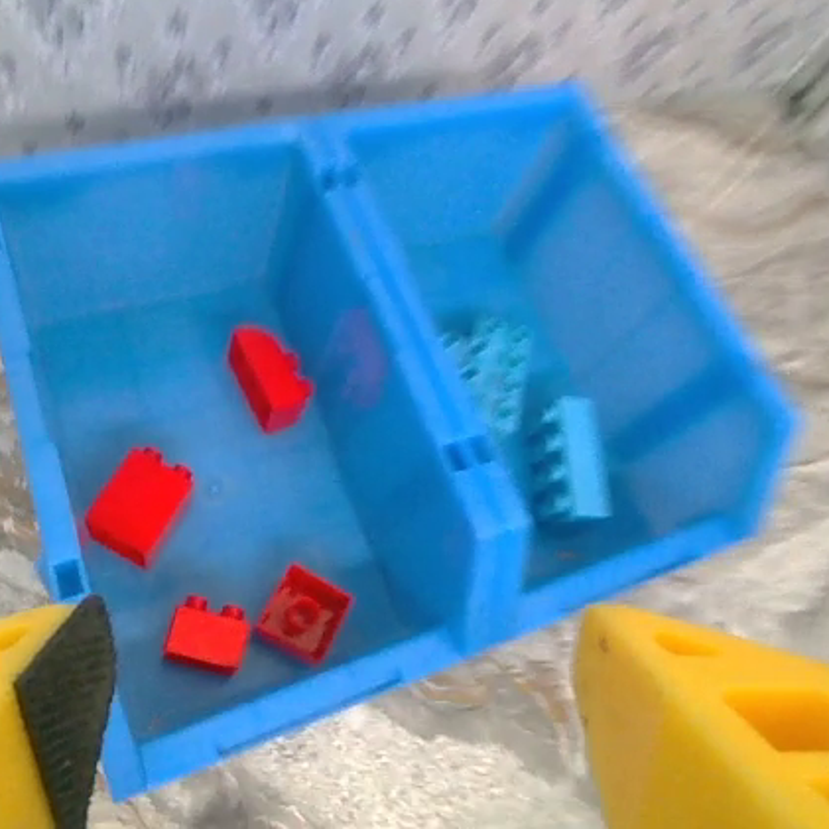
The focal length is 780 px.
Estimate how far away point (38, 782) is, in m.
0.073
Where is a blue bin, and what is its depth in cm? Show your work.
Pixel: (363, 233)
Opposite edges: (296, 121), (469, 655)
Size in the image = sqrt((469 - 296)^2 + (655 - 121)^2) = 561 px
Physical size ≈ 24.0 cm
Distance from the camera = focal length * physical size / size in the image = 780 * 24.0 / 561 = 33.4 cm
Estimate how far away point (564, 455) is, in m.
0.389
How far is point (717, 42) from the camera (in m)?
0.578
